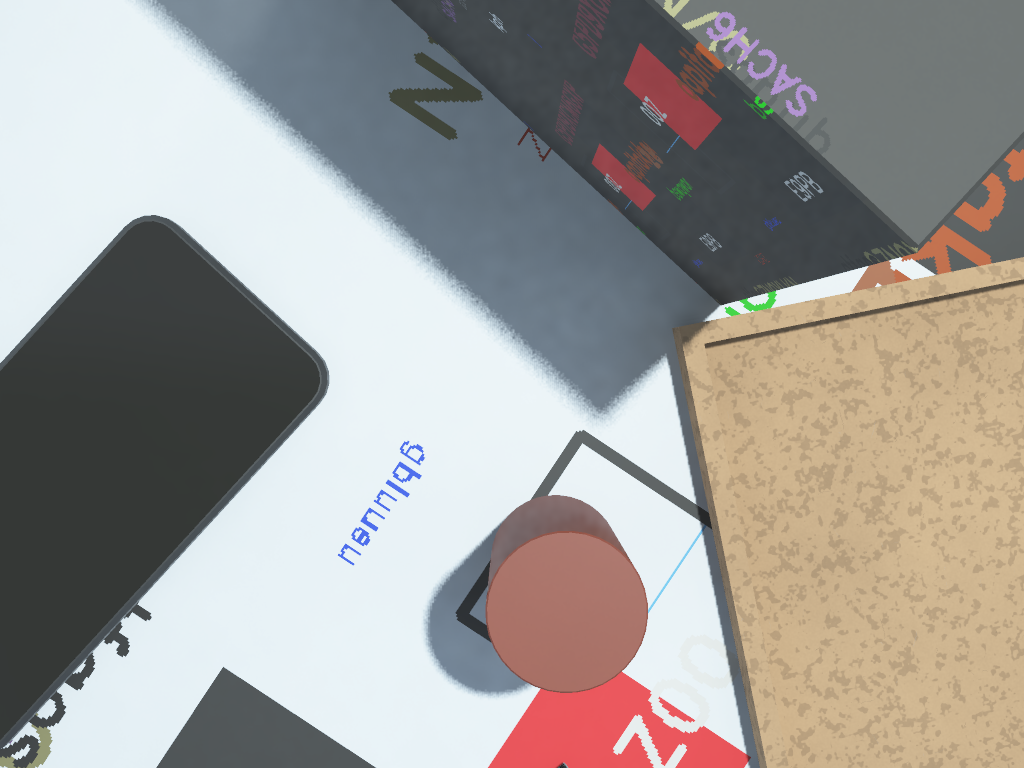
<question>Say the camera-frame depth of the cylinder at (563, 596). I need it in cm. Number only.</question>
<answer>33.1</answer>
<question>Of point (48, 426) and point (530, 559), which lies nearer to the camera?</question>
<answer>point (530, 559)</answer>
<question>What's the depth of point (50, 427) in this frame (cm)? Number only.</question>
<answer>41.2</answer>
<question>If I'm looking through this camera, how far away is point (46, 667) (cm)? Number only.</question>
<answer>41.3</answer>
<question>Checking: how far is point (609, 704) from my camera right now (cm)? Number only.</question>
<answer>42.1</answer>
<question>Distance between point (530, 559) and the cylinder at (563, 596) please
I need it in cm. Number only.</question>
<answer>1.2</answer>
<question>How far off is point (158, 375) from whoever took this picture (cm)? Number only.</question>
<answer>41.1</answer>
